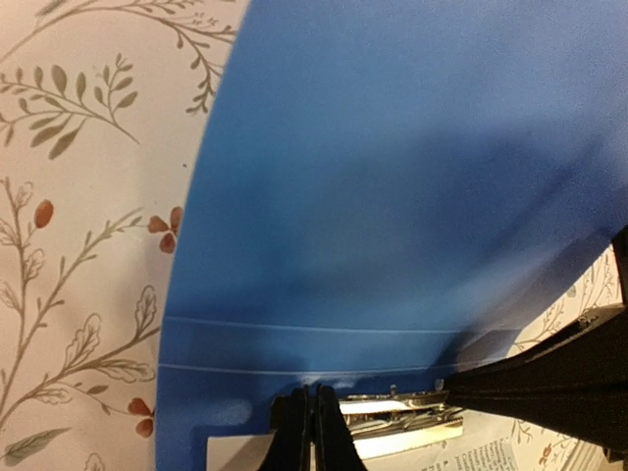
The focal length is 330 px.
Operator: At what distance from the camera does the spot at pixel (228, 264) appear, in millimetres? Roughly is fine. Just the number.
Robot: 69
Operator: what is distance between the spot at pixel (26, 182) and the spot at pixel (45, 247)
Report lengths in millimetres. Roughly is fine. Just the number.
Robot: 20
Operator: How far is the spot at pixel (44, 326) from where the picture was taken, in millimetres? Roughly is fine. Just the number.
Robot: 69
Operator: How far from the camera would you say the spot at pixel (45, 247) is, in millimetres? Roughly is fine. Just the number.
Robot: 72
Operator: How far off is the spot at pixel (68, 33) from whoever took this picture, in millimetres? Roughly is fine. Just the number.
Robot: 77
Operator: I'm checking: the spot at pixel (96, 59) further than 34 millimetres from the camera? Write 1 for yes and 0 for no.
Robot: 1
